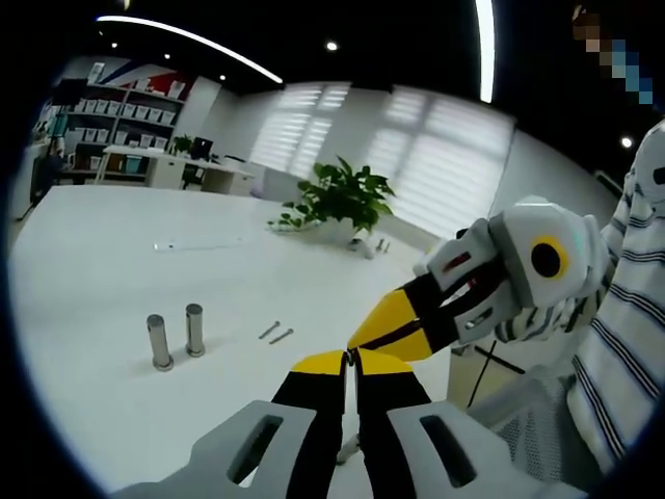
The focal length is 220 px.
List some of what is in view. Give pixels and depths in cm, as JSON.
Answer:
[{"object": "potted plant", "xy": [337, 199], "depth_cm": 85.7}]

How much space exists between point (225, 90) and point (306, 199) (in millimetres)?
5420

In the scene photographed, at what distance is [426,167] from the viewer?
228.2cm

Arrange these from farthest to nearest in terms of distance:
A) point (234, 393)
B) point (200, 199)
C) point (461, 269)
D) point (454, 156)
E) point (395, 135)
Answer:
point (395, 135), point (454, 156), point (200, 199), point (234, 393), point (461, 269)

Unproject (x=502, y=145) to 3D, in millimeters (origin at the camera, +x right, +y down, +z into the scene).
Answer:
(1784, -1263, 1827)

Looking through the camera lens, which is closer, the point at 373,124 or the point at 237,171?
the point at 373,124

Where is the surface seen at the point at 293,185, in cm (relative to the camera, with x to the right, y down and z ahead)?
(-38.3, -50.1, 150.2)

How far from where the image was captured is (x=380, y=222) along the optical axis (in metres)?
2.575

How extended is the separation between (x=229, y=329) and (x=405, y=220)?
237.7cm

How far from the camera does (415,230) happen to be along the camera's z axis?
7.826 feet

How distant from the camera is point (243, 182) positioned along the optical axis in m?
2.836

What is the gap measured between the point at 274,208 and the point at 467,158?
84.11 inches

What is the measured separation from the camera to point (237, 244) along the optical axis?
1.747ft

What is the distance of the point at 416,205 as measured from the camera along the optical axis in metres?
2.368

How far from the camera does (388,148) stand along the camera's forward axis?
2.480 metres

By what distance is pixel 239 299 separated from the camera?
0.335 m

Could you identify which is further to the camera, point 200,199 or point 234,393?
point 200,199

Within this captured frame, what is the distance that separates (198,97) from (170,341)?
557.0 cm
